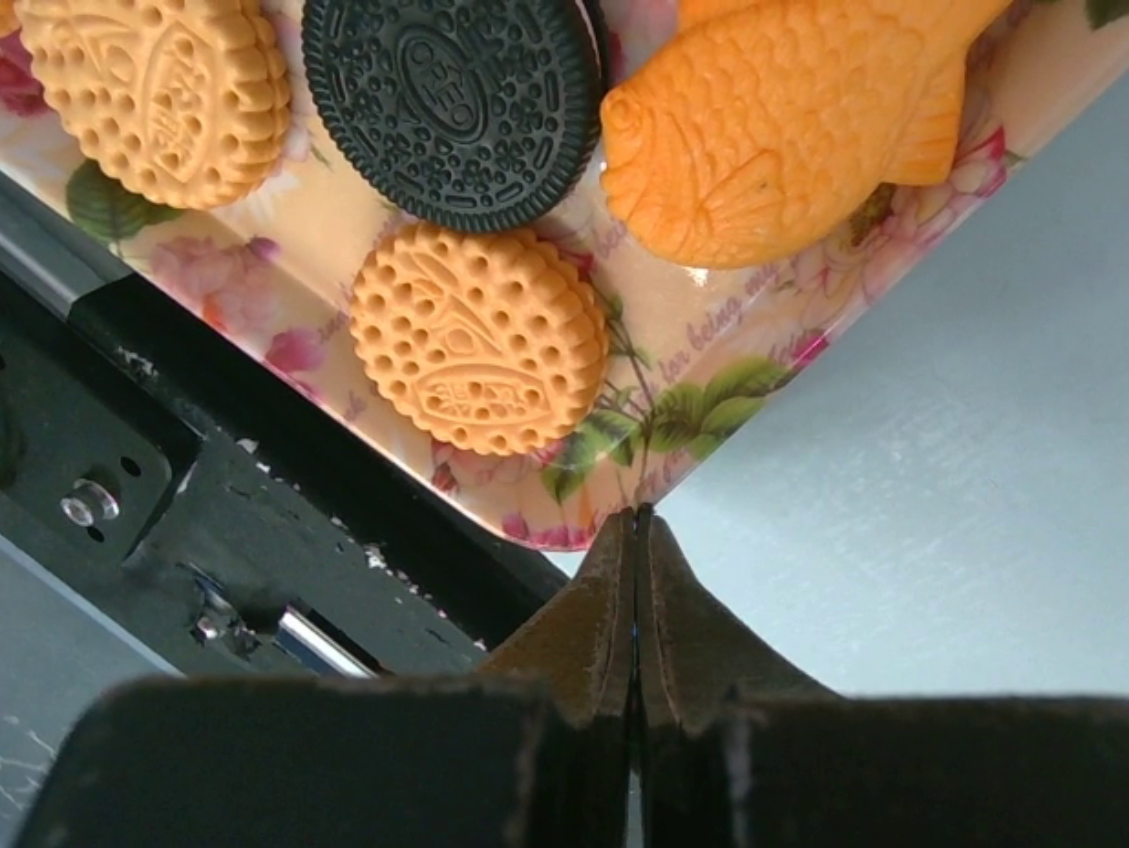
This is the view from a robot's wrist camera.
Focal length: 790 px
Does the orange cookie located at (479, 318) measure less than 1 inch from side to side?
nope

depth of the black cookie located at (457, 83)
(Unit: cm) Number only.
12.0

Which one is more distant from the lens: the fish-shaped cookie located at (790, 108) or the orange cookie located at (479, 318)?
orange cookie

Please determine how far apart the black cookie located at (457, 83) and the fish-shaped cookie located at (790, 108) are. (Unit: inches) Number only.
2.0

